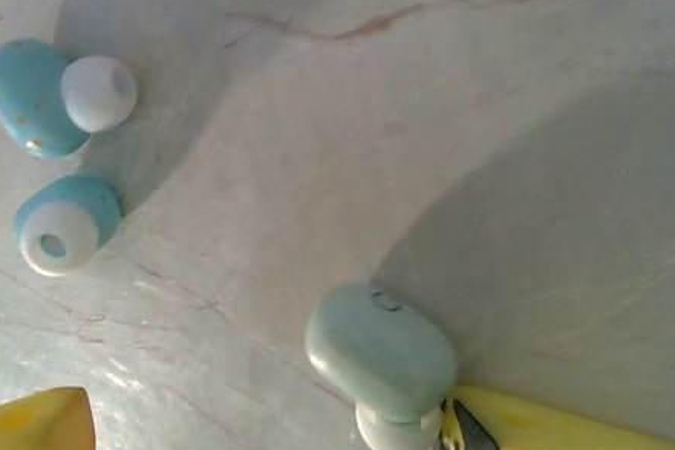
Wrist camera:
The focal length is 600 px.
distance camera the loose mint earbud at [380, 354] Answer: Its depth is about 3.3 in.
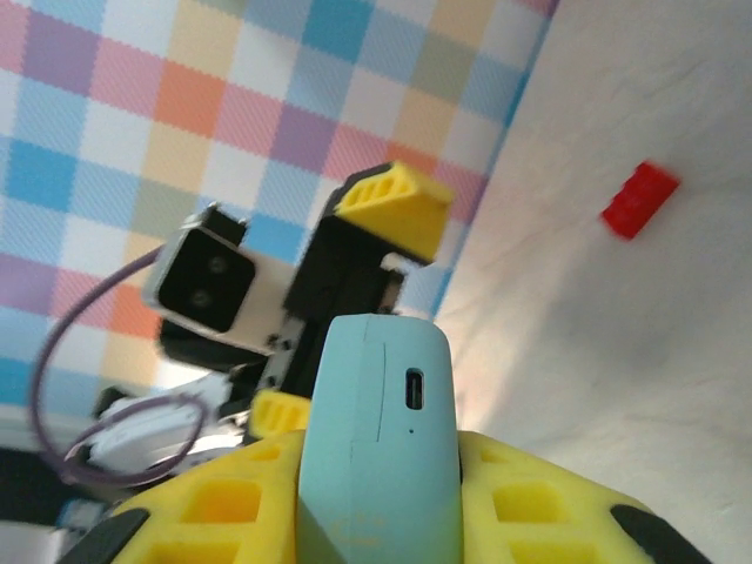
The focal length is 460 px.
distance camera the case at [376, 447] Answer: Its depth is about 2.9 in.
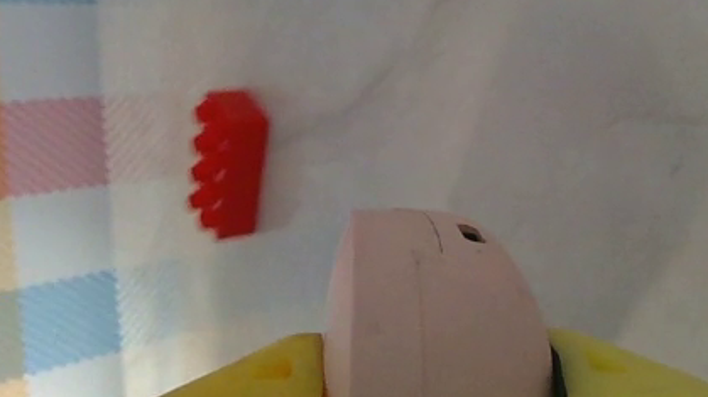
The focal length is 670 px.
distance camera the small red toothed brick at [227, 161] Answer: Its depth is about 11.5 in.
